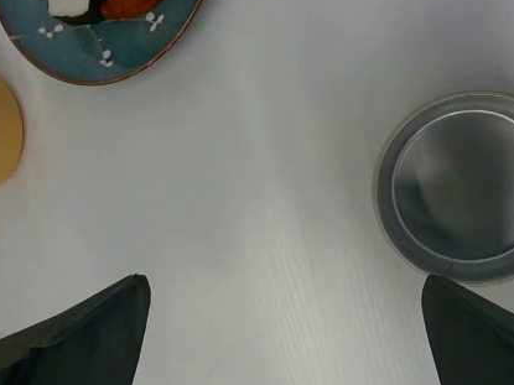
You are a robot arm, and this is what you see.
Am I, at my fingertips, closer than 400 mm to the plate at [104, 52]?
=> yes
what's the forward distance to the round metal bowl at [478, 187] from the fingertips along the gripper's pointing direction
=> 14.1 cm
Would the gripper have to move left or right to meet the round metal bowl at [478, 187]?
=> right
